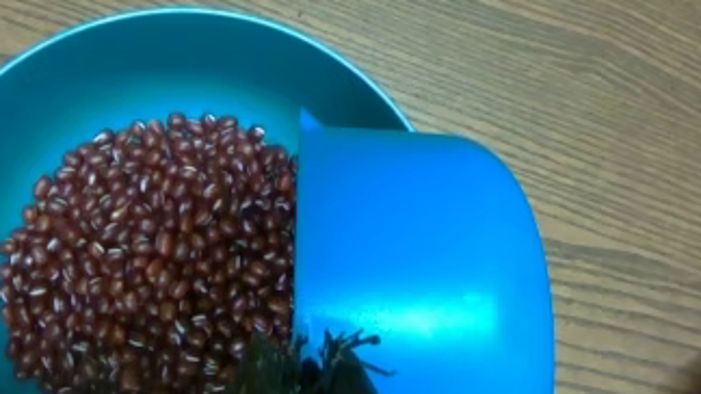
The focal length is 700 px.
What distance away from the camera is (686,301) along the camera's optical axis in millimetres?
355

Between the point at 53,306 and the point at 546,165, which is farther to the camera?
the point at 546,165

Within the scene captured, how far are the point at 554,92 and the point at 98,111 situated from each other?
22.2 centimetres

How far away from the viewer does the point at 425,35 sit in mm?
342

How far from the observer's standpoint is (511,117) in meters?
0.347

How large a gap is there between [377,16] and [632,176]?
0.151 m

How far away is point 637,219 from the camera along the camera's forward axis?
0.355m

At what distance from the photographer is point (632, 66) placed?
365 mm

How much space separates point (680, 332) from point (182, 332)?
0.243 m

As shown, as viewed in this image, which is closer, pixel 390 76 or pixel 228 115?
pixel 228 115

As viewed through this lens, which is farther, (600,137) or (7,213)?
(600,137)

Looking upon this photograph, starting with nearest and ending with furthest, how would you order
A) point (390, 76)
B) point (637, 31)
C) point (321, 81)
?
point (321, 81) → point (390, 76) → point (637, 31)

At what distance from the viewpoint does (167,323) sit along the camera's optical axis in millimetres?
240

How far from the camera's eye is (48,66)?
20.8cm

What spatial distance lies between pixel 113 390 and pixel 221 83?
0.112 m

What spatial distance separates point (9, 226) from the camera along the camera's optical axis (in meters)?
0.243

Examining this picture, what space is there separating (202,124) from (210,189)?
0.092ft

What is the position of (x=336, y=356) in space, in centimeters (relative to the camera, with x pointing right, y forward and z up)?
(-0.2, 8.8, -1.9)

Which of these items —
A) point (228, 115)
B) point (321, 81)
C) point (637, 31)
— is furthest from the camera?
point (637, 31)

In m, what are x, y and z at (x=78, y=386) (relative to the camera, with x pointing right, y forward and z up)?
(-0.092, 0.240, -0.063)

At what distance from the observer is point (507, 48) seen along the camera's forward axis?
351 mm

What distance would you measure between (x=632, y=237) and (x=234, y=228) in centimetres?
20.6

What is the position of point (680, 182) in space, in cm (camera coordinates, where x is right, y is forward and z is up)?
(16.6, 36.3, 0.8)
